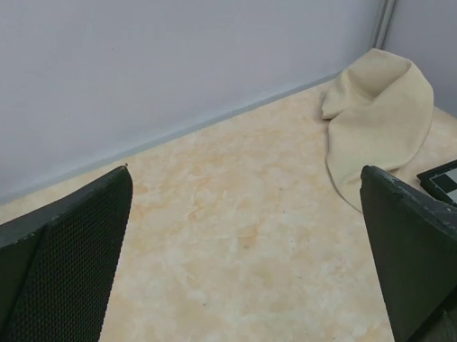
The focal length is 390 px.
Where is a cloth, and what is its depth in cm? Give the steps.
Pixel: (379, 96)
Opposite edges: (328, 166), (419, 70)
Size in pixels = √((419 - 328)² + (166 - 70)²) = 132 px
Physical size ≈ 23.8 cm
Distance from the camera = focal length · physical size / size in pixels = 390 · 23.8 / 132 = 70.3 cm
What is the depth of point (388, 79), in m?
0.741
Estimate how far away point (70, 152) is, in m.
0.649
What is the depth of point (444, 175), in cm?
65.5
